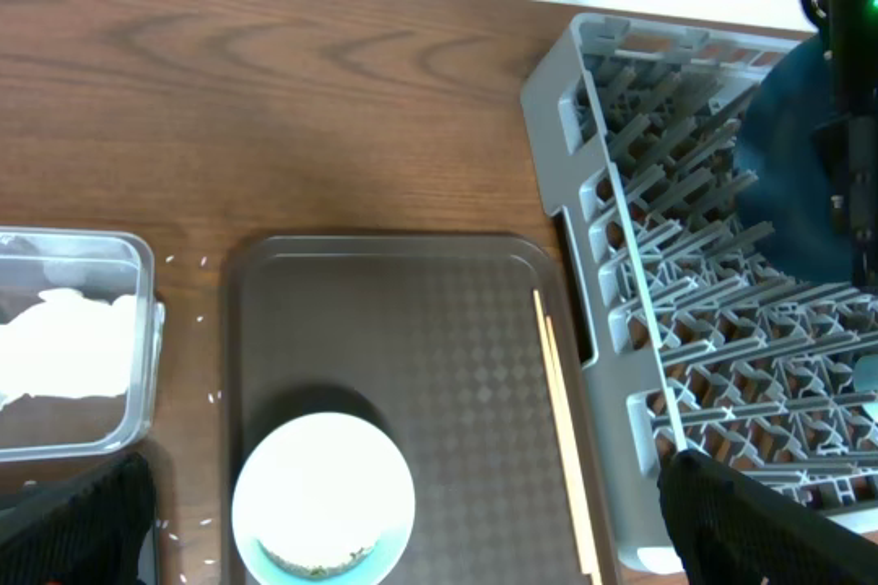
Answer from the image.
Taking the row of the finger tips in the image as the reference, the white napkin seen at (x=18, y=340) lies above it.
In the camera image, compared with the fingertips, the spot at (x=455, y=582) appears lower.
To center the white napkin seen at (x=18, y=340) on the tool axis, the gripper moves 26.2 cm left and 11.1 cm down.
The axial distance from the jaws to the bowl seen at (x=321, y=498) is 20.4 cm.
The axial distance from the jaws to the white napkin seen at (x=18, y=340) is 22.8 cm.
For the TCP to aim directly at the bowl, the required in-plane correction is 6.4 cm left and 22.7 cm down.
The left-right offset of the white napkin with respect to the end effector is 26.2 cm left.
